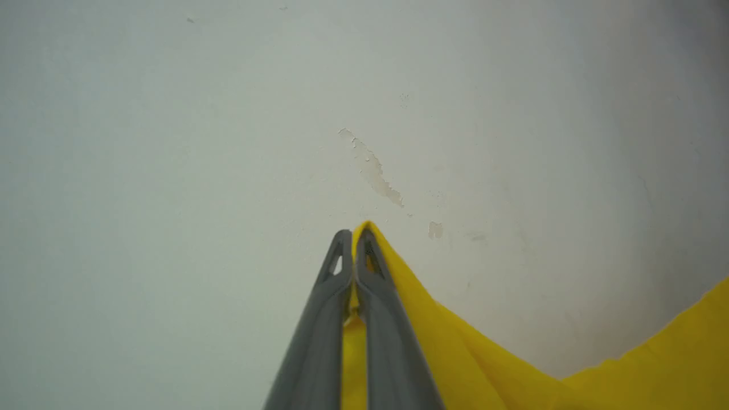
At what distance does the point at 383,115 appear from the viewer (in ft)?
0.998

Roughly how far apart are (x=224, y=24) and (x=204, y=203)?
17.3 cm

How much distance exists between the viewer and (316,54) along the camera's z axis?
0.289 metres

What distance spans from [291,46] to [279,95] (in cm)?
5.4

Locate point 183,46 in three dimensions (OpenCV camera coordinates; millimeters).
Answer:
(-166, -139, 255)

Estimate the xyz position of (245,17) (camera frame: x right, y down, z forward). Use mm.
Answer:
(-115, -176, 272)

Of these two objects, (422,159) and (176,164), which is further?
(422,159)

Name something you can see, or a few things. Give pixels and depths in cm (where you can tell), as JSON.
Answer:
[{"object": "pale wall", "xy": [227, 114], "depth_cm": 26.2}, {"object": "garment", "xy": [455, 352]}]

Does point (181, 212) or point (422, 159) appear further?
point (422, 159)

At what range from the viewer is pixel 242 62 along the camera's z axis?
0.270 meters

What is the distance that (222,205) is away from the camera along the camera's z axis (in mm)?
251

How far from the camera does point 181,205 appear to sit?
0.242 m

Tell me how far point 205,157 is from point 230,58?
3.87 inches

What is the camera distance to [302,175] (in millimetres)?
274

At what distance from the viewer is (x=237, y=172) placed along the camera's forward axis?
0.259 m

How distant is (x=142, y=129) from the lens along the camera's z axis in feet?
0.791

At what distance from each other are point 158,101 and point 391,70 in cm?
22.9
